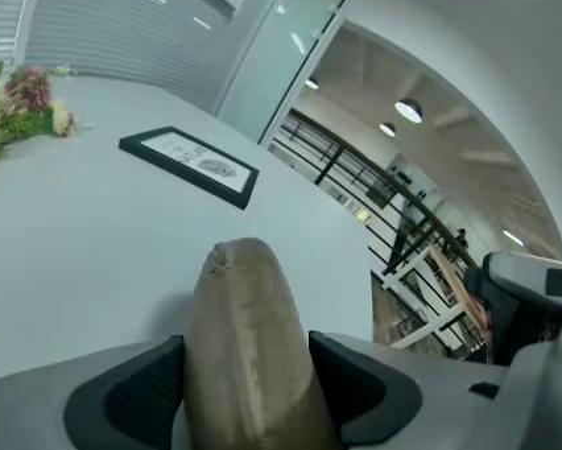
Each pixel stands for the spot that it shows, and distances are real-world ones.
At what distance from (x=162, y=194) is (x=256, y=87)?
1.54 meters

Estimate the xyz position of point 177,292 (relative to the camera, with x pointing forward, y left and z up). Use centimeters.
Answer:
(12.6, 7.4, -4.9)

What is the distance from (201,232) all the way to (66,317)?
0.14 meters

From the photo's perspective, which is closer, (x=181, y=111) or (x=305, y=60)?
(x=181, y=111)

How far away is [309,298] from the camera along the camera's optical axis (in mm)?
207

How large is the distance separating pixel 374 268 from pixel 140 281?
8.444ft

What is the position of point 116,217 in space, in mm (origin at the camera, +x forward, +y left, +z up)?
(138, 141, 9)

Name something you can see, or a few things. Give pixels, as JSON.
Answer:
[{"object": "case", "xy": [243, 297]}]

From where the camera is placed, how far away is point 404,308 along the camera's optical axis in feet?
6.73

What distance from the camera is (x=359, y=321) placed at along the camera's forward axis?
0.753ft

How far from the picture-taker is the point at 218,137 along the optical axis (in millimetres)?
457

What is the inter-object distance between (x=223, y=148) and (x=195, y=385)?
1.426 feet

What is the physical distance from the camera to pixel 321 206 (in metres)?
0.48

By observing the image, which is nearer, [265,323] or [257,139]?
[265,323]

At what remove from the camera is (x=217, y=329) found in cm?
8.1

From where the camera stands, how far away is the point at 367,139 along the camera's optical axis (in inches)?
169.20

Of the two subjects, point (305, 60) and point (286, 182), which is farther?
point (305, 60)

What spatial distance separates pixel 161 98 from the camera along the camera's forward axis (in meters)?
0.53
